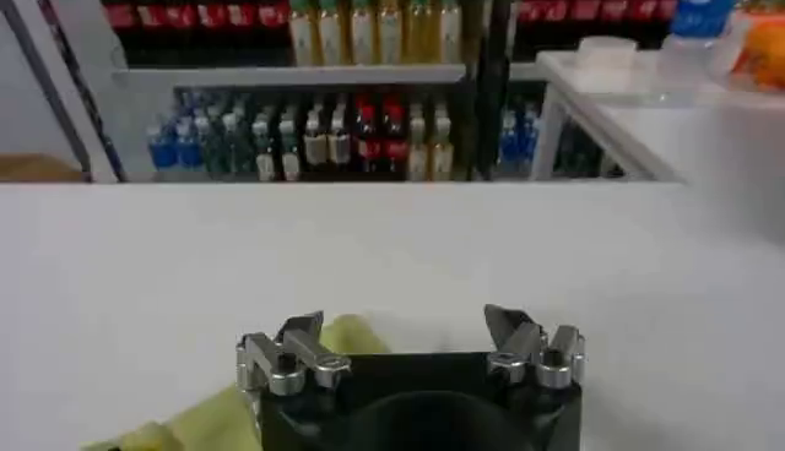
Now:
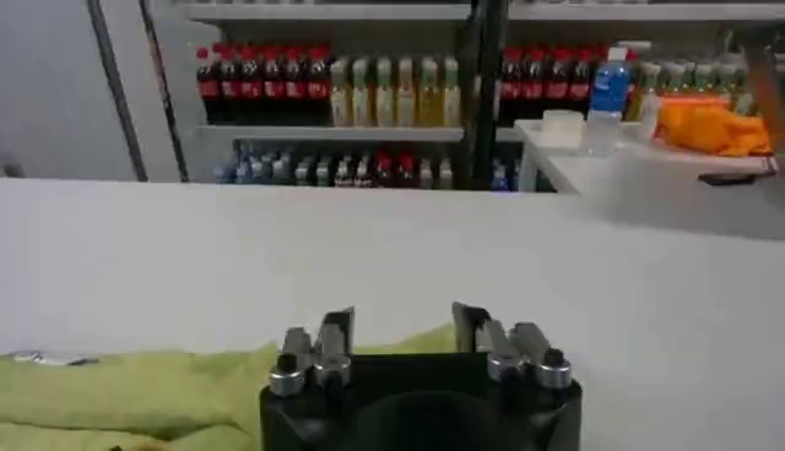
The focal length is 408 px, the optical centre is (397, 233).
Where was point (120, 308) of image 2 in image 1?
out of view
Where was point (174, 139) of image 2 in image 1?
[82, 90]
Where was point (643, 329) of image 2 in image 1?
out of view
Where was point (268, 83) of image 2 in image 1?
[202, 8]
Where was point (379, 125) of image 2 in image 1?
[356, 63]
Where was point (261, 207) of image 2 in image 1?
[163, 234]
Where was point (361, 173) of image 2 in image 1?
[336, 127]
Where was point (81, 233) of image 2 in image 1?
out of view
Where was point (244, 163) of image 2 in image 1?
[187, 117]
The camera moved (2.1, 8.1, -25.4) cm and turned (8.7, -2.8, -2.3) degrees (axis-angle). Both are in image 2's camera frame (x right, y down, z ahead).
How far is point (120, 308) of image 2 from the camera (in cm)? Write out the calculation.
Same point in image 1: out of view, so can't triangulate
Depth by eye ≈ 38.1 cm
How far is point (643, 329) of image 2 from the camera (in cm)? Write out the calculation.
Same point in image 1: out of view, so can't triangulate
Depth by eye ≈ 35.5 cm
